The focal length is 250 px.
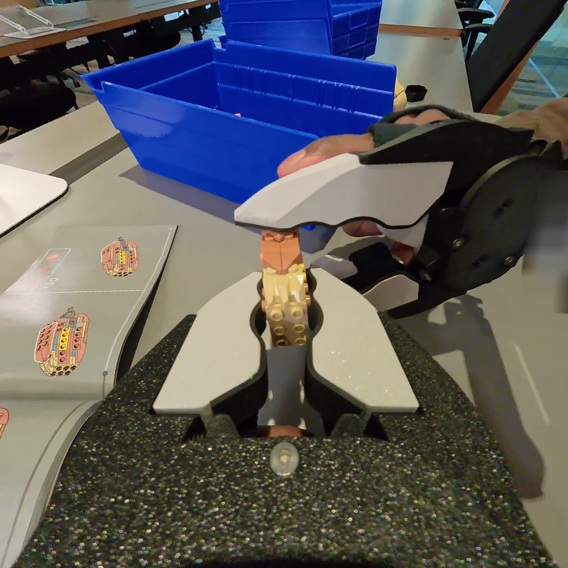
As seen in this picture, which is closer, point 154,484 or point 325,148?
point 154,484

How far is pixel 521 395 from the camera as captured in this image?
17.2 centimetres

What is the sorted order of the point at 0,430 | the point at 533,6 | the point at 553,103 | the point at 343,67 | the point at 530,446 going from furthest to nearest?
the point at 533,6, the point at 343,67, the point at 553,103, the point at 530,446, the point at 0,430

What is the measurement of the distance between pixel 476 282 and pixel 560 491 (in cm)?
13.1

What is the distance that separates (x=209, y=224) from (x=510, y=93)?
13.918 feet

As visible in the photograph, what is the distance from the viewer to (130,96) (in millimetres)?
253

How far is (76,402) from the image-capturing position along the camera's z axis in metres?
0.15

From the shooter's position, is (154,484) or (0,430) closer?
(154,484)

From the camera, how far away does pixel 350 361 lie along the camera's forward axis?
0.07 meters

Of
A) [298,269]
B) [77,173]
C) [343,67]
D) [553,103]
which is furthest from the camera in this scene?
[77,173]

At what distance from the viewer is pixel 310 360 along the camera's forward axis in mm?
75

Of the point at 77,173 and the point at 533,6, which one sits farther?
the point at 533,6

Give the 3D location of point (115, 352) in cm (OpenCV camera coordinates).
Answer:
(-11.7, 4.8, 17.4)

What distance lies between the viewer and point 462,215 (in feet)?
0.37

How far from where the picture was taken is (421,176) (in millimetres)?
103

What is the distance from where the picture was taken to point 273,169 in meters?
0.23

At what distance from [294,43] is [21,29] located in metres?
1.57

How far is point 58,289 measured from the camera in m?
0.22

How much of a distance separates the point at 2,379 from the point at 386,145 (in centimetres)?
26.4

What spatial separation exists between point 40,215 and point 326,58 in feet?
1.29

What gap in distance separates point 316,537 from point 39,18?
85.86 inches

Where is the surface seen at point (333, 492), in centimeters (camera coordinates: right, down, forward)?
(0.9, 3.8, 4.4)

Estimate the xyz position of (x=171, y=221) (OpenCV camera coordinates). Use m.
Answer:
(-0.128, -0.071, 0.288)
